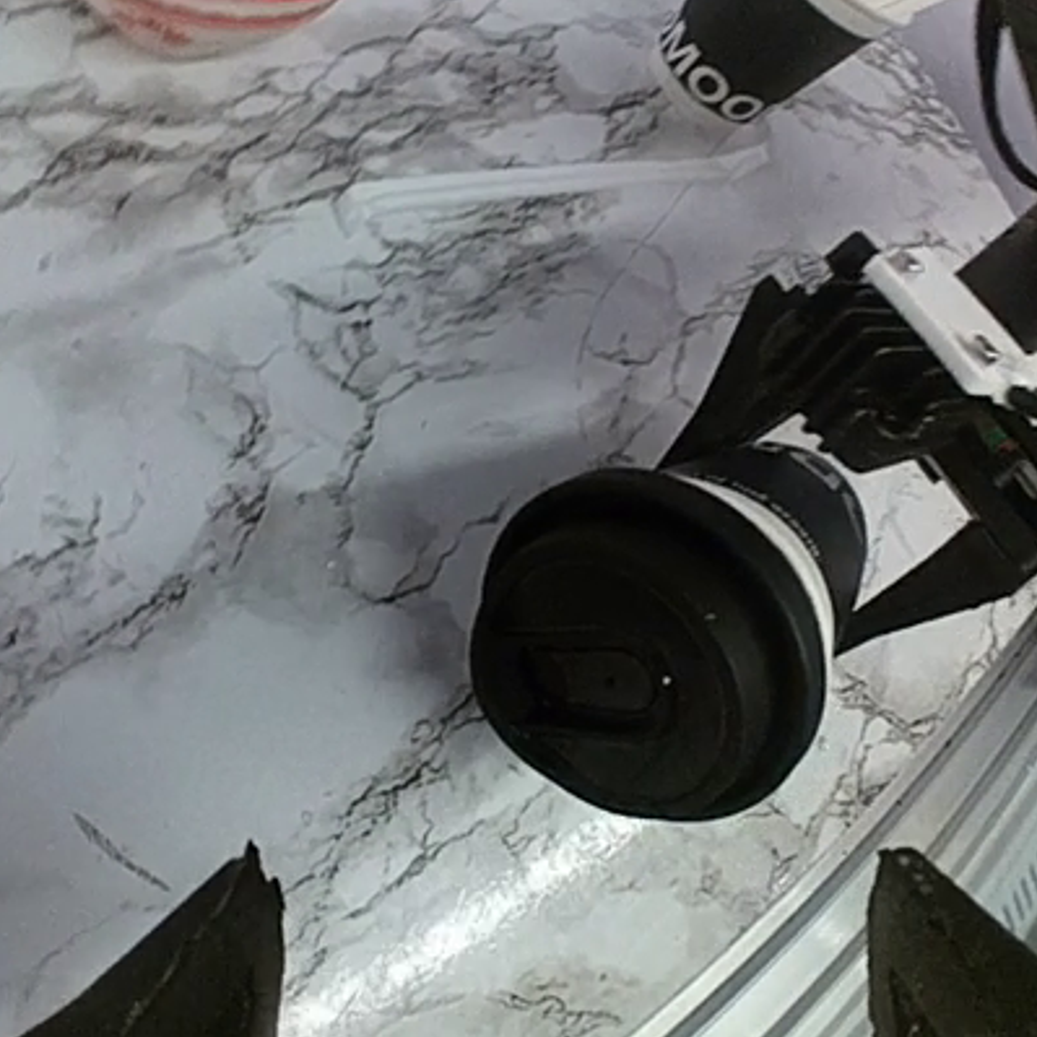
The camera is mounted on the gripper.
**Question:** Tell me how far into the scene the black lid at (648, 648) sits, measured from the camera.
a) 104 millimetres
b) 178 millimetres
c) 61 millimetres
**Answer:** b

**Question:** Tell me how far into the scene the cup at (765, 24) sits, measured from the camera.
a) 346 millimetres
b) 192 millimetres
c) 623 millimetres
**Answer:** a

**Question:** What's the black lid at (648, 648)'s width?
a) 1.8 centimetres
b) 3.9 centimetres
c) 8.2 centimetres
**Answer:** c

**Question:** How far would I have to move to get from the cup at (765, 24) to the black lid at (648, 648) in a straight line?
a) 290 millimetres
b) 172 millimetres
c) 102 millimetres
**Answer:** a

